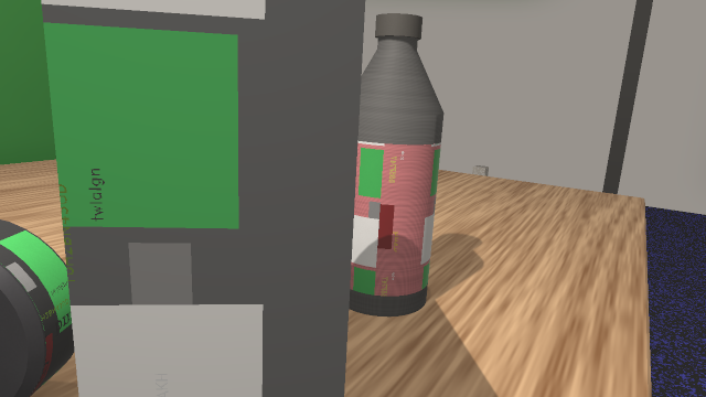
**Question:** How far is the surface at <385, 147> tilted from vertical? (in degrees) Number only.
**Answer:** 1

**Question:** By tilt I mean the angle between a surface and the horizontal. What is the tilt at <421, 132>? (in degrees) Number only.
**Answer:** 90

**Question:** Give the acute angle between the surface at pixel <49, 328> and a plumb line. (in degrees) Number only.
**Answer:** 5

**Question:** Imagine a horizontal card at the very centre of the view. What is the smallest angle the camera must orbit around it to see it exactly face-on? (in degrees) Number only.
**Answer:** 77

